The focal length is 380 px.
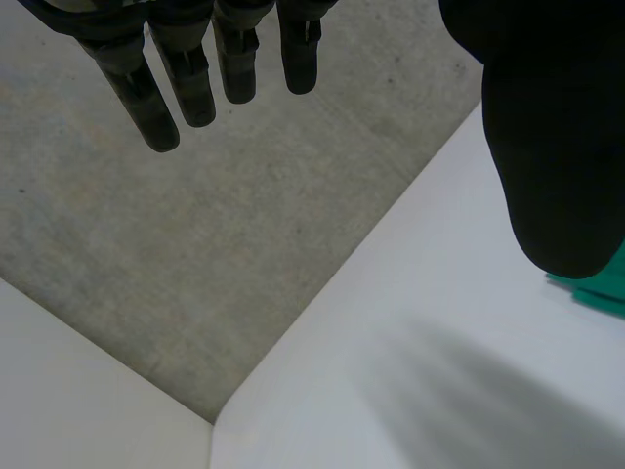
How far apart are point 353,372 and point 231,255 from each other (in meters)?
0.33

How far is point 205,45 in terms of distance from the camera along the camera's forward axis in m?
0.61

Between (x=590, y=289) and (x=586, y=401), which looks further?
(x=590, y=289)

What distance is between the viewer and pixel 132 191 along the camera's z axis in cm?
61.3

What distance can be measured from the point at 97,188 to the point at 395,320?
1.639 ft

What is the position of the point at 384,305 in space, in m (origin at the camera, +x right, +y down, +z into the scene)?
(0.084, 0.080, 0.454)

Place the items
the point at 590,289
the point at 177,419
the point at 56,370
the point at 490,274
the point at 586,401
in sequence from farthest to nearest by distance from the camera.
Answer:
the point at 177,419 > the point at 56,370 > the point at 490,274 > the point at 590,289 > the point at 586,401

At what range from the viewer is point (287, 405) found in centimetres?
47.9

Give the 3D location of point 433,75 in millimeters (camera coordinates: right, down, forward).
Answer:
(218, -295, 694)

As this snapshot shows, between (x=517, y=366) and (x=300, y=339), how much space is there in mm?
386

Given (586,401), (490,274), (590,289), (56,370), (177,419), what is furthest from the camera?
(177,419)

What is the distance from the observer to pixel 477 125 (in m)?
0.64

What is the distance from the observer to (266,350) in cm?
68.1

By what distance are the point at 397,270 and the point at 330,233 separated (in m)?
0.21

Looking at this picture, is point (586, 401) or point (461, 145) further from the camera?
point (461, 145)

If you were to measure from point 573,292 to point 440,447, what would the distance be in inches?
5.40

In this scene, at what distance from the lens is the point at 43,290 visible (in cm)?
60.2

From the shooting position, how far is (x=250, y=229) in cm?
65.6

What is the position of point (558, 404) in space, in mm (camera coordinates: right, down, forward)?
(138, 94, 215)

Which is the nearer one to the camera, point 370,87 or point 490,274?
point 490,274

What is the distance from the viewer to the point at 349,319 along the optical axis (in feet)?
1.65

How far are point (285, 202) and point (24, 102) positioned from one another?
42.2cm

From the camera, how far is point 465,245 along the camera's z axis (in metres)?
0.40
